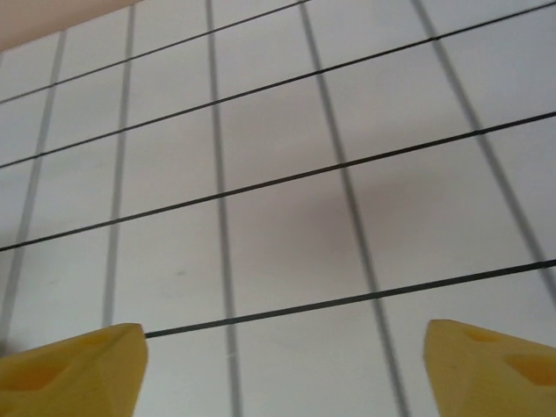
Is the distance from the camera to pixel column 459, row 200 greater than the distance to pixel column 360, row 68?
no
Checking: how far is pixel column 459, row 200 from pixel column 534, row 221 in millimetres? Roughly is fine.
44 mm
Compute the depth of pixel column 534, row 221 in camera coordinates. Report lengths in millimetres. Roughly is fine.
217 mm
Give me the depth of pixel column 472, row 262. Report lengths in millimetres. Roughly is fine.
216 mm
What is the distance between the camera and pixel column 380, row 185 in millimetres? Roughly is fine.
252 mm
